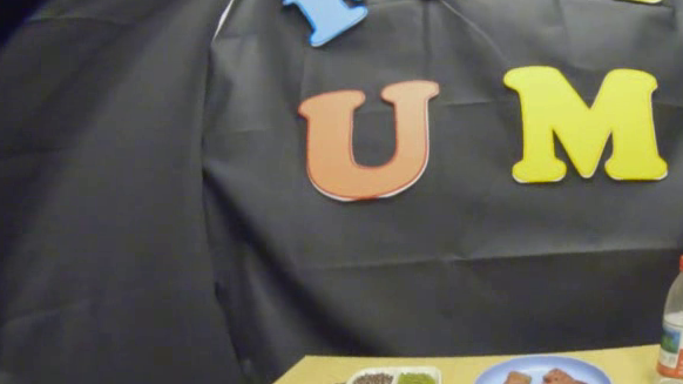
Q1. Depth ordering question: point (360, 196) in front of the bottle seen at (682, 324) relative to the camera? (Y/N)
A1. N

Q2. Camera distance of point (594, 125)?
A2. The camera is 68.2cm from point (594, 125).

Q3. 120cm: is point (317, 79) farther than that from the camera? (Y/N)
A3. N

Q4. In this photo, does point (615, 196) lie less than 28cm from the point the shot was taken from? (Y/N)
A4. N

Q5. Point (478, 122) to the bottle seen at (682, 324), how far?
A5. 60.4cm

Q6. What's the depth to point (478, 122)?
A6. It's 77.1cm away.

